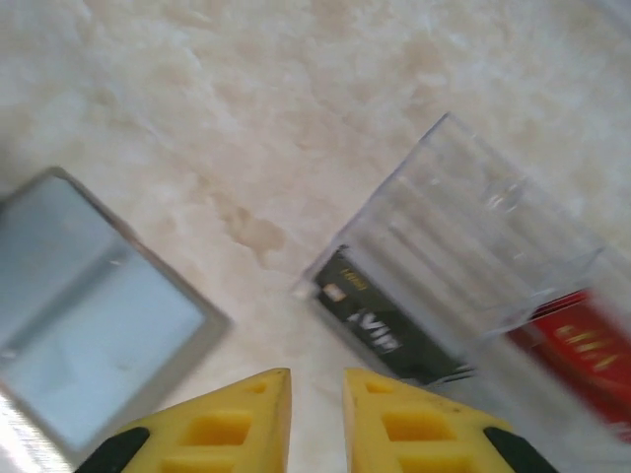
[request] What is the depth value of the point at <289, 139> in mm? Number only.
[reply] 287
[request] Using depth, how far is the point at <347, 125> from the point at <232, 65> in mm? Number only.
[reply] 101
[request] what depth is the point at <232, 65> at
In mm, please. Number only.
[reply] 300
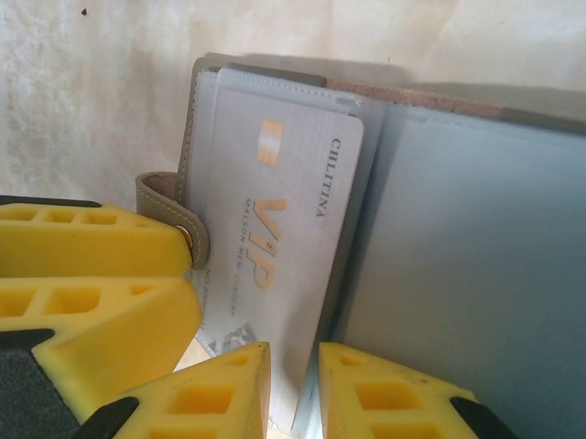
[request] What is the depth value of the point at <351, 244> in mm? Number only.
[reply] 82
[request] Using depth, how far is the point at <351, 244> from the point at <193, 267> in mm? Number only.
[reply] 63
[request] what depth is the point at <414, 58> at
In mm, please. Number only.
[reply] 78
